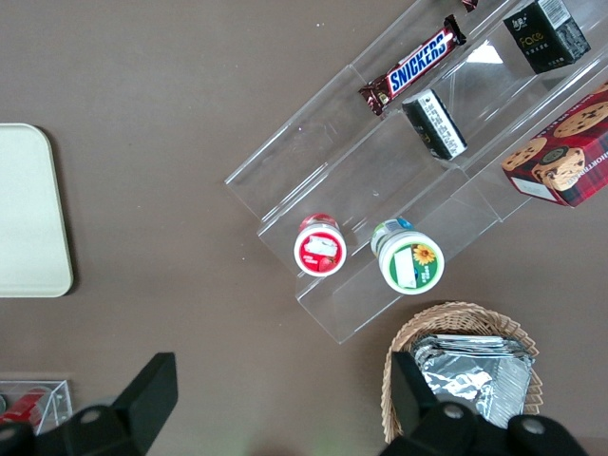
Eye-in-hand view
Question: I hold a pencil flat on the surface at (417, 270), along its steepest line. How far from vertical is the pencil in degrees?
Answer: 84

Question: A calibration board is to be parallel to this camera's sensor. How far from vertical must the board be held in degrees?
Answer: 77

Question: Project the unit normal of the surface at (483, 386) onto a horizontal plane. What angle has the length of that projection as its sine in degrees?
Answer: 6

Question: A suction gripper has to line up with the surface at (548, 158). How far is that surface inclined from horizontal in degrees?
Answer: 87

